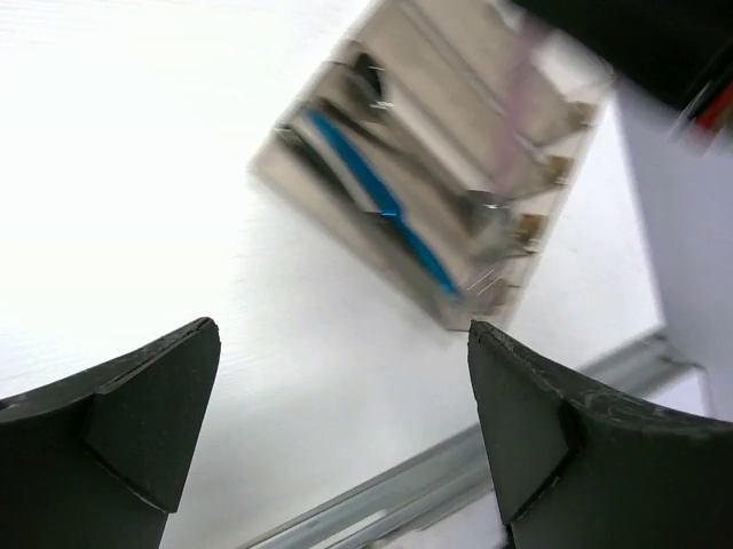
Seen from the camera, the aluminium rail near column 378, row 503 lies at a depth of 14 inches.
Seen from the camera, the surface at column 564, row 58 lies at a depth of 20 inches.
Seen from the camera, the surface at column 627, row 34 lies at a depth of 6 inches.
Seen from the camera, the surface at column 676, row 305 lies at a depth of 24 inches.
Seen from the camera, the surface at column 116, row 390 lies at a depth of 3 inches.
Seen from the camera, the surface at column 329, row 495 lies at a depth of 14 inches.
